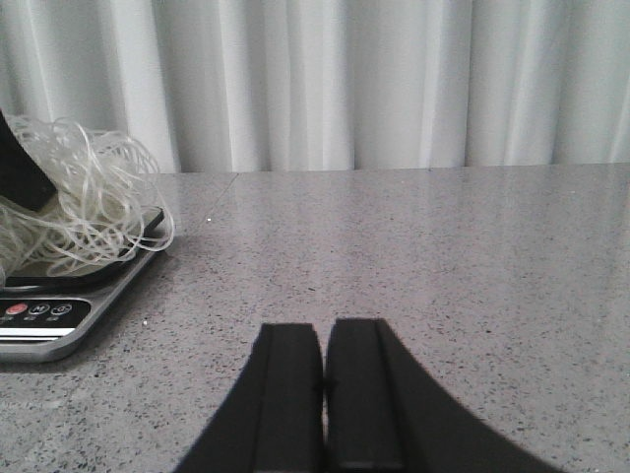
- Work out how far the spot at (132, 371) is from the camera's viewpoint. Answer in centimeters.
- Around 28.8 centimeters.
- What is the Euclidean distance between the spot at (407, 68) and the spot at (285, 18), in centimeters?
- That's roughly 18.3 centimeters.
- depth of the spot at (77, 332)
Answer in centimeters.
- About 29.3 centimeters from the camera.
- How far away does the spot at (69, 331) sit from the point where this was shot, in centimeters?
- That's 29.4 centimeters.
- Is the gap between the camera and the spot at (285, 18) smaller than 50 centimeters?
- No.
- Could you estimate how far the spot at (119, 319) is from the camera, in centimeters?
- The camera is 34.2 centimeters from the spot at (119, 319).
